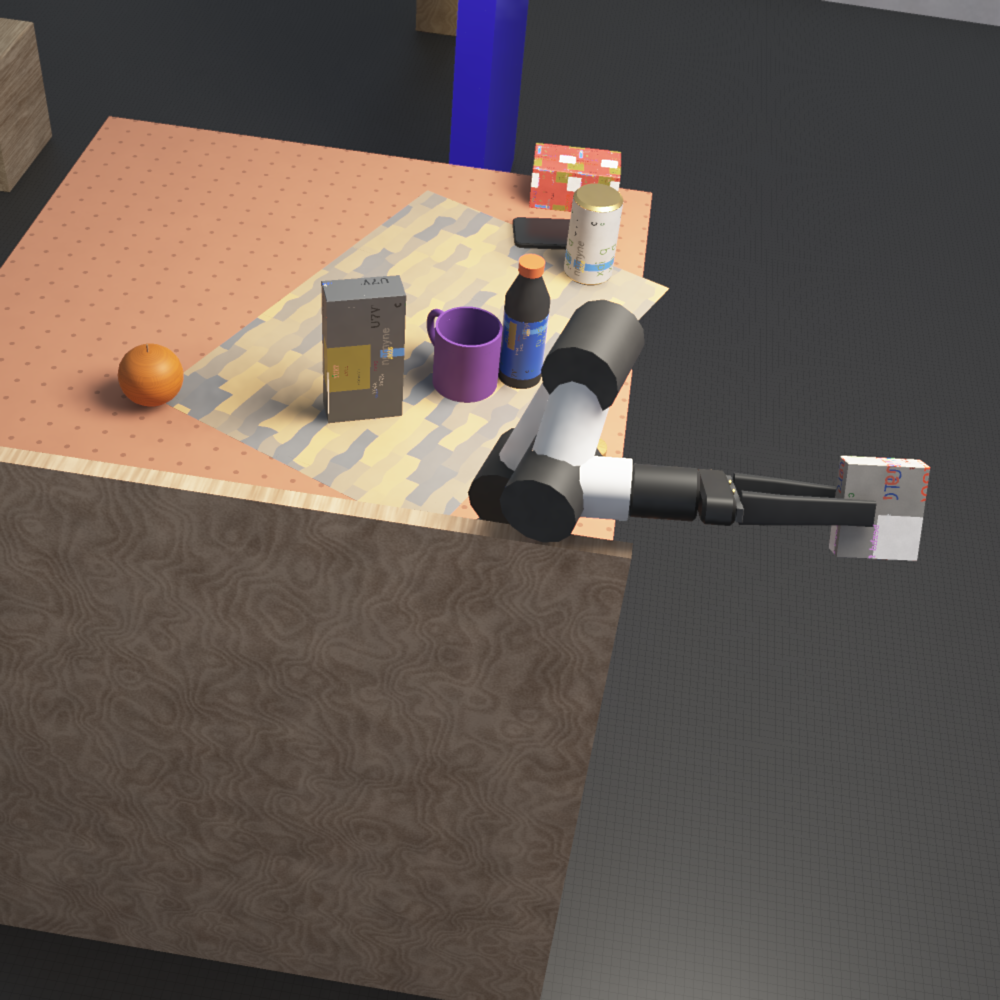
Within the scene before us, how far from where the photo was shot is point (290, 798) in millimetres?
1618

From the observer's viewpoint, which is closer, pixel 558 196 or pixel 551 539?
pixel 551 539

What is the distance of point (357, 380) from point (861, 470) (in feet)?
2.01

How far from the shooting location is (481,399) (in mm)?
1665

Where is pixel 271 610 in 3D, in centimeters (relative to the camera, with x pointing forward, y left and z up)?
(138.8, 23.1, -11.2)

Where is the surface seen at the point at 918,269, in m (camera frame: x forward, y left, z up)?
(3.324, -1.012, 0.557)

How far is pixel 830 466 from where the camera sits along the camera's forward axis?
2.78 m

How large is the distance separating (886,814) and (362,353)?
119.9 cm

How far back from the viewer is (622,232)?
6.424 ft

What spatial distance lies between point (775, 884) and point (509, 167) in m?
2.01

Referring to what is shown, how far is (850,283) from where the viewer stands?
10.689 feet

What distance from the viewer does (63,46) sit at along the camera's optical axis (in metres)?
3.80

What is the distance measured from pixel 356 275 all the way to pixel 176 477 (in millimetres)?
615

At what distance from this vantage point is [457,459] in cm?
158.8

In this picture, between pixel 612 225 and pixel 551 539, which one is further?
pixel 612 225

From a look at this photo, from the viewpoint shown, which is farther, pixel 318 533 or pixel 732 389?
pixel 732 389

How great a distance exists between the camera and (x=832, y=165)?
3.65 metres
